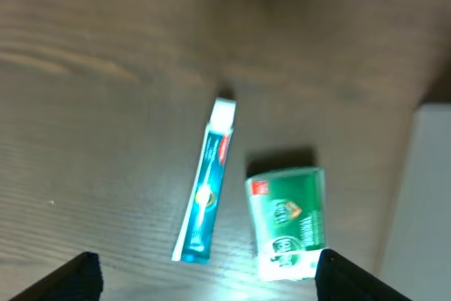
To line up with the green box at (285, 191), the gripper must shift right.
The green box lies ahead of the gripper tips, along the gripper axis, by 4.6 inches.
